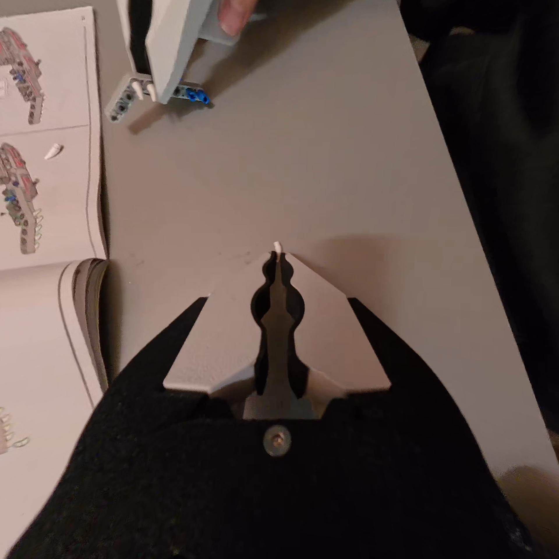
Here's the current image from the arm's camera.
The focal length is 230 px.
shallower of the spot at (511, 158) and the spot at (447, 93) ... the spot at (511, 158)
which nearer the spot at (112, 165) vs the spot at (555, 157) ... the spot at (555, 157)
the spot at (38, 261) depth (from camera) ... 148 millimetres
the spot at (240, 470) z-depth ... 46 millimetres
